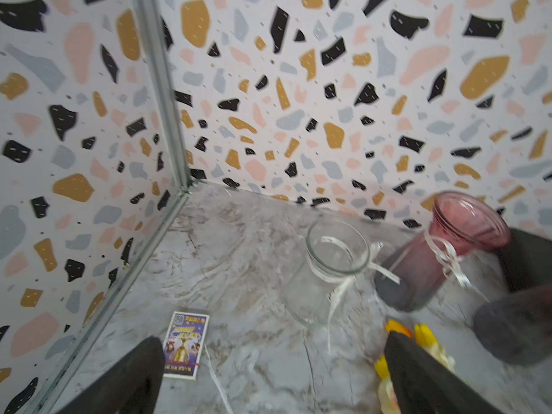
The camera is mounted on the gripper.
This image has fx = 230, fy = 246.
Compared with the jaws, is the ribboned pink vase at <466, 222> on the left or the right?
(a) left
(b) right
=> b
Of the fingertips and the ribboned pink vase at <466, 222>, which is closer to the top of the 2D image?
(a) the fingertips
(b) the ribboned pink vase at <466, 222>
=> b
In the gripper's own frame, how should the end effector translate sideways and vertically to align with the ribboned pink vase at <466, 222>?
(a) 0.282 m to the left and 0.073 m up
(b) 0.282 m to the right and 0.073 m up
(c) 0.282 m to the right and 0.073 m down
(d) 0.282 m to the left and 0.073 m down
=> c
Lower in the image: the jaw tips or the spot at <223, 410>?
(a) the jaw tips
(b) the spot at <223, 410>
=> b
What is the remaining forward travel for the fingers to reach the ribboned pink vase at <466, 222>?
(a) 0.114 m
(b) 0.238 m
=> b
